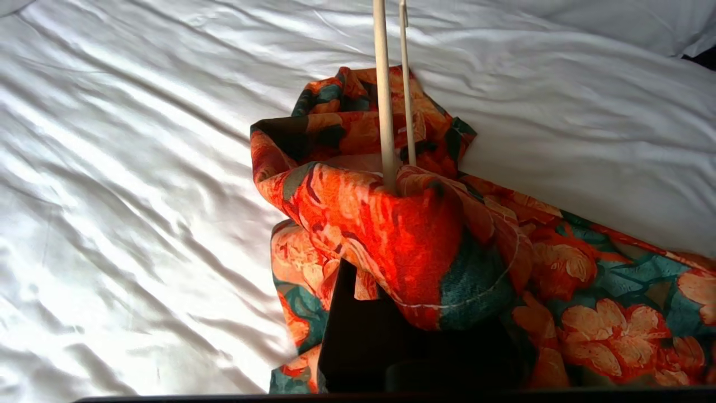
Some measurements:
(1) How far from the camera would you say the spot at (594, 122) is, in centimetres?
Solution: Somewhere near 40.4 centimetres.
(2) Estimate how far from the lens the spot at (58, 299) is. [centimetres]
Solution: Maybe 33.8 centimetres.
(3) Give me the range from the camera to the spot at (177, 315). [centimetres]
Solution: Somewhere near 32.6 centimetres.
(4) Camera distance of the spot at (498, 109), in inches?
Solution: The depth is 16.6 inches.
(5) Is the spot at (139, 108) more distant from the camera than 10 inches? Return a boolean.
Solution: true
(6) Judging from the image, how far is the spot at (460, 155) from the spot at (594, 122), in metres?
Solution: Roughly 0.162 metres.
